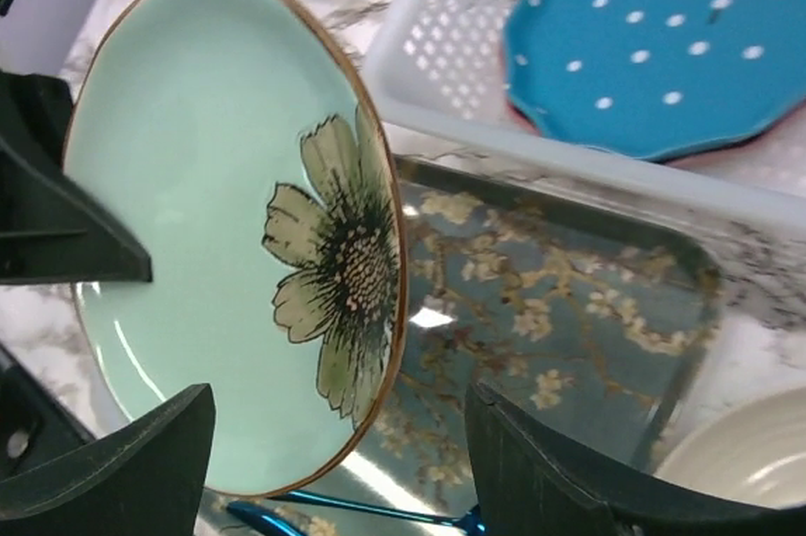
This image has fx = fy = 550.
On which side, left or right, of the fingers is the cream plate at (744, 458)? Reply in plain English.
From what I can see, right.
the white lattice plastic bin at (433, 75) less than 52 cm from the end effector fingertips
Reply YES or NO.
YES
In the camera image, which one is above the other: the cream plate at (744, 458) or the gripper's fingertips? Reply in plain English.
In the camera image, the gripper's fingertips are above the cream plate at (744, 458).
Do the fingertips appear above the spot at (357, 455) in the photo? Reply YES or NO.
YES.
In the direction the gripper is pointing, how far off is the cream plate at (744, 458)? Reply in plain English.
I'd say 3.8 cm.
